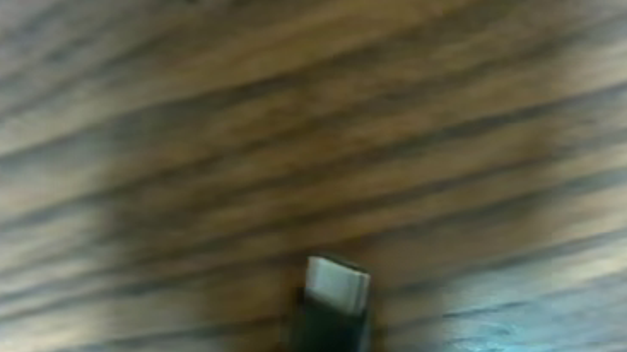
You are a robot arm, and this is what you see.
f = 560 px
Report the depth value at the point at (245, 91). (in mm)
The depth is 79 millimeters.

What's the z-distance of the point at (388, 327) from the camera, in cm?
I'd estimate 9.0 centimeters.

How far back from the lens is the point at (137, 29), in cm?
It's 7.8 centimeters away.

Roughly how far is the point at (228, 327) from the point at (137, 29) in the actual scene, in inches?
Somewhere around 1.9 inches.

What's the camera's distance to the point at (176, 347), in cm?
It's 9.4 centimeters away.

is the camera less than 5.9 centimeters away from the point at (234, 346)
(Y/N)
N.

